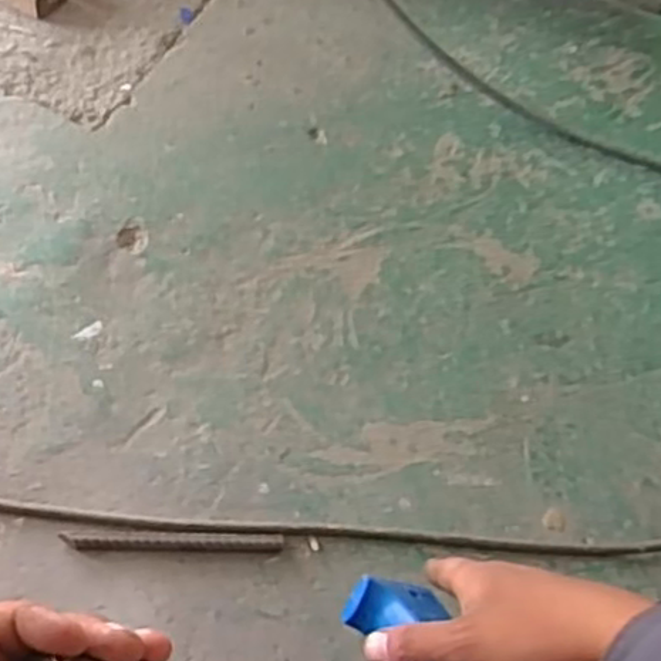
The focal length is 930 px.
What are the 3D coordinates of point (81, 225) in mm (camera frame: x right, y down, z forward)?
(-286, -119, 1040)

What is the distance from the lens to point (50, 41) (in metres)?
1.212

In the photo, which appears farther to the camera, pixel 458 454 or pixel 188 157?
pixel 188 157

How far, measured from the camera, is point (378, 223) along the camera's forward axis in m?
1.096

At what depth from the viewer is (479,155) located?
120.2cm

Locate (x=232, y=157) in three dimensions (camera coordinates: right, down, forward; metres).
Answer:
(-0.123, -0.211, 1.138)

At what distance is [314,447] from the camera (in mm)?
926

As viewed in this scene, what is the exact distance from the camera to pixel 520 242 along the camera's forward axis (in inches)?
44.12

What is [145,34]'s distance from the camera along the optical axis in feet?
4.085

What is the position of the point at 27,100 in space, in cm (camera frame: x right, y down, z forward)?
(-38.3, -28.9, 114.6)

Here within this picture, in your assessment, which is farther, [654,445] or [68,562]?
[654,445]

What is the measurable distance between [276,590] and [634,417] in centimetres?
42.4

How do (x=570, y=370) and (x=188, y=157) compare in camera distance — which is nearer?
(x=570, y=370)

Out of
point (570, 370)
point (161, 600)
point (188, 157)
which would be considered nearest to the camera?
point (161, 600)

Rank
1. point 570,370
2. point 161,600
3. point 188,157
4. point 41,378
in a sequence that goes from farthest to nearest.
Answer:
point 188,157
point 570,370
point 41,378
point 161,600

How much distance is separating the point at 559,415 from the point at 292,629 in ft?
1.215

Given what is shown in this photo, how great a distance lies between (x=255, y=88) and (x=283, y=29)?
0.402 ft

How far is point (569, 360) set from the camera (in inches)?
40.70

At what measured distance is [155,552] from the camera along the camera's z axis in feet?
2.726

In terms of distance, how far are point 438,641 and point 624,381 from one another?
63.0cm

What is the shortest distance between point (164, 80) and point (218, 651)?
2.443 feet

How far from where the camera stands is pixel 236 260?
1049mm

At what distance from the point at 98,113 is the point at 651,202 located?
69.7 centimetres
